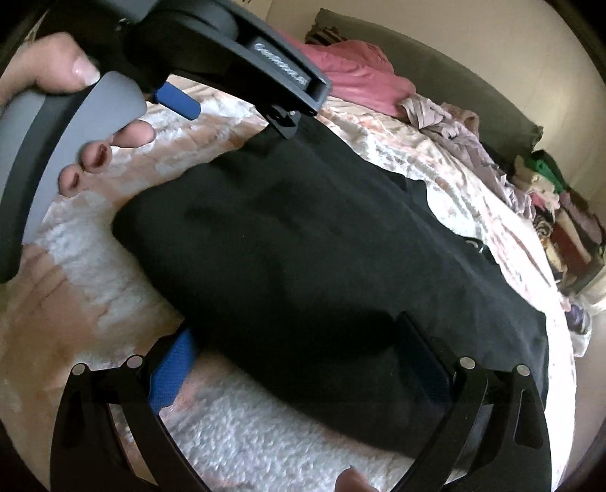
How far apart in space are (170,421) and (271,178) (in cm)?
15.3

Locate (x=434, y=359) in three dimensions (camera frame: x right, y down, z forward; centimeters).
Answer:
(4.9, 4.1, 6.9)

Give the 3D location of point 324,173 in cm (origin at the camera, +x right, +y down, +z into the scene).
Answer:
(1.8, -5.8, 17.1)

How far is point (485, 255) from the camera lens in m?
0.214

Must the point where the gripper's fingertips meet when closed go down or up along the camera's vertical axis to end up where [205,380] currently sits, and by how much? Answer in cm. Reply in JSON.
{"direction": "down", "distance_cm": 2.3}

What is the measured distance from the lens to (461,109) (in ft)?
3.550

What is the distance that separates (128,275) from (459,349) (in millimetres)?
201

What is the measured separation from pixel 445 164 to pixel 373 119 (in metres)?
0.269

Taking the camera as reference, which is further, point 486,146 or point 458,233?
point 486,146

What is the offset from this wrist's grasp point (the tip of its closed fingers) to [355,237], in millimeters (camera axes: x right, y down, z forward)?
(31, -44, 9)

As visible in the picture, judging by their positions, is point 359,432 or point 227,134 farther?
point 227,134

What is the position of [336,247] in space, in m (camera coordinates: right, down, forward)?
(0.019, -0.001, 0.127)

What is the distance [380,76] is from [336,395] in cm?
101.5

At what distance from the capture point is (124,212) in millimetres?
101

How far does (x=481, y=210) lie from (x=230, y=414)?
52.5cm

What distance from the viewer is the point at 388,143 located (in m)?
0.390

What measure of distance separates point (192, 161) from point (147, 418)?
196 mm

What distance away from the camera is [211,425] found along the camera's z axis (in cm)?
7.3

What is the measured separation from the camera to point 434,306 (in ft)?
0.415

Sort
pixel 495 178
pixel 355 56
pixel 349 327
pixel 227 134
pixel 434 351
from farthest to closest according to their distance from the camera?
pixel 355 56 > pixel 495 178 > pixel 227 134 > pixel 349 327 > pixel 434 351

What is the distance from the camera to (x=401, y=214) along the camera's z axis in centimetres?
18.2

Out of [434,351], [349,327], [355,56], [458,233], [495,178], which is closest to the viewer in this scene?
[434,351]

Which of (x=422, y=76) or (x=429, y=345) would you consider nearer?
(x=429, y=345)

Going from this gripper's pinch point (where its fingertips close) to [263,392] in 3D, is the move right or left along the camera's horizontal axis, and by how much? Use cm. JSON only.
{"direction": "left", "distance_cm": 1.9}

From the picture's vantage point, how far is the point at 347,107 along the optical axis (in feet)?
1.770

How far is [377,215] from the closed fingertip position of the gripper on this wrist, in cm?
9.0

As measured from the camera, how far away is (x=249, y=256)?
0.353 ft
